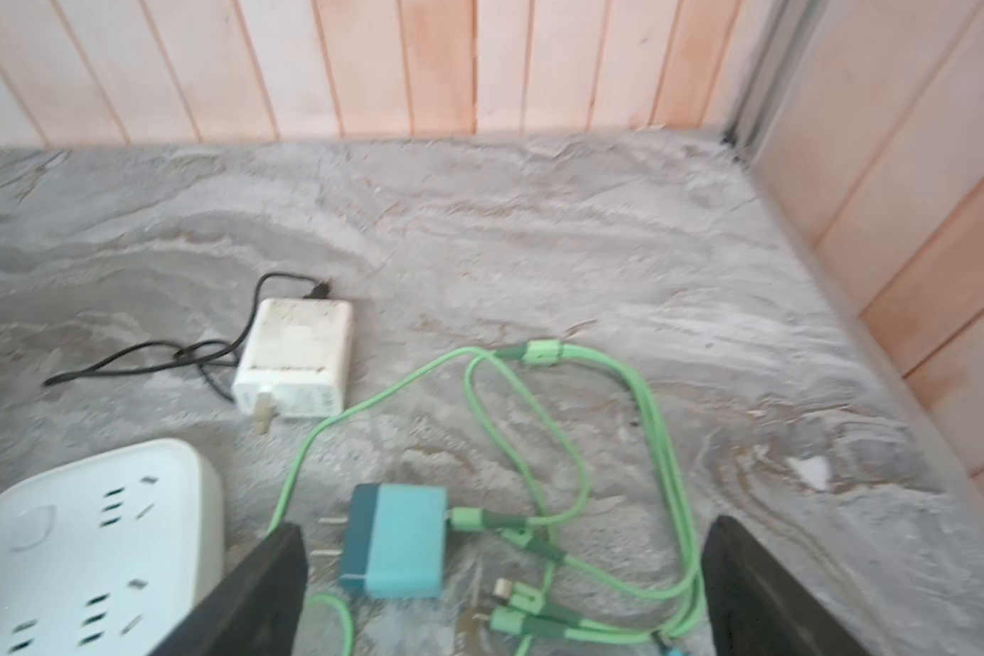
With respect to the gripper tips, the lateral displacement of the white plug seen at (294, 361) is 4 inches left.
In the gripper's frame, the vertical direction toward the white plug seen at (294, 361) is down.
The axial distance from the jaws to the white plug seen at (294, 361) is 6 inches.
